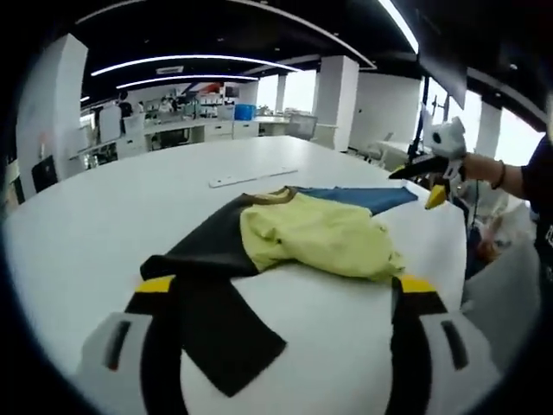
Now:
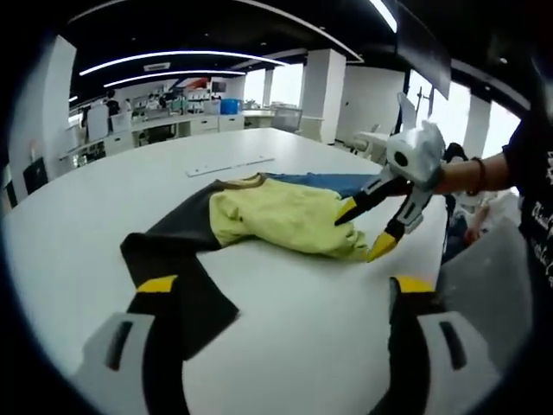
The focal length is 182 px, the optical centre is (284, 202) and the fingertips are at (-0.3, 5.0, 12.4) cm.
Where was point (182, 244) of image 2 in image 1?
[215, 269]
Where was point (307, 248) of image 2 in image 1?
[349, 272]
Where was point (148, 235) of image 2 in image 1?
[174, 258]
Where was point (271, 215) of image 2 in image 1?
[311, 237]
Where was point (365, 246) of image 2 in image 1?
[403, 268]
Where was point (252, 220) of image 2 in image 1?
[291, 242]
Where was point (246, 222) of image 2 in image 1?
[285, 245]
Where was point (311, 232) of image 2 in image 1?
[353, 255]
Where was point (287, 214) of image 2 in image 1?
[326, 236]
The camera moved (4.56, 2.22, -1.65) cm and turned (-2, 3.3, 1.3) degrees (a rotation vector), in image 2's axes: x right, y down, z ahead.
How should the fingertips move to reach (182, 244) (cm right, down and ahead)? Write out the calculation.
Same point in image 1: (215, 269)
Lens distortion: too large to triangulate
Estimated depth ~ 22.5 cm
Right of the camera ~ -14.4 cm
Down from the camera ~ 5.9 cm
Offset = (right, down, depth) - fingertips = (-14.4, 5.9, 22.5) - (-0.3, 5.0, 12.4) = (-14.1, 0.9, 10.1) cm
Between the fingers? no
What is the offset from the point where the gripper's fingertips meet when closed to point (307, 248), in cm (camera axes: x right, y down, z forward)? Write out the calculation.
Same point in image 1: (349, 272)
Lens distortion: too large to triangulate
Estimated depth ~ 24.9 cm
Right of the camera = (x - centre x) * depth / focal length = (307 - 284) * 24.9 / 182 = 3.1 cm
Down from the camera = (y - centre y) * depth / focal length = (248 - 202) * 24.9 / 182 = 6.3 cm
Offset = (right, down, depth) - fingertips = (3.1, 6.3, 24.9) - (-0.3, 5.0, 12.4) = (3.4, 1.3, 12.5) cm
Between the fingers? no
